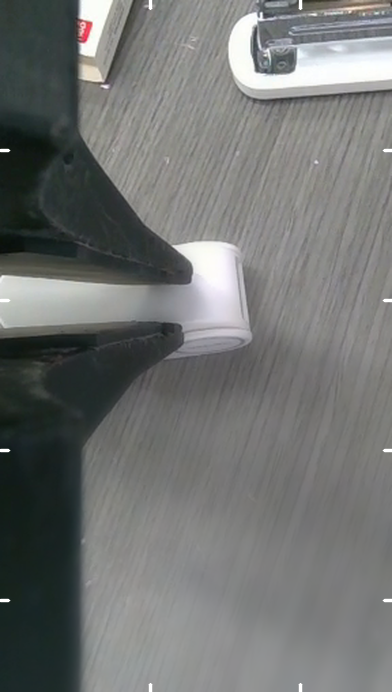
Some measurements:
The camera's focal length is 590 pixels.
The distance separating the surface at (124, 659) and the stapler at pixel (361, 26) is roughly 19.6 cm.
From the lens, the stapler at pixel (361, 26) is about 16.7 cm away.
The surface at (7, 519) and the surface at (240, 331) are 12.7 cm apart.
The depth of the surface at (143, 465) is 17.9 cm.
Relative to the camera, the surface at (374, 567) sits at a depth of 16.4 cm.
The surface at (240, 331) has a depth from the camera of 15.7 cm.
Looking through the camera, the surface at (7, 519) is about 3.3 cm away.
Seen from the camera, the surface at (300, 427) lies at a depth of 17.4 cm.
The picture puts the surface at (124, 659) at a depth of 17.1 cm.
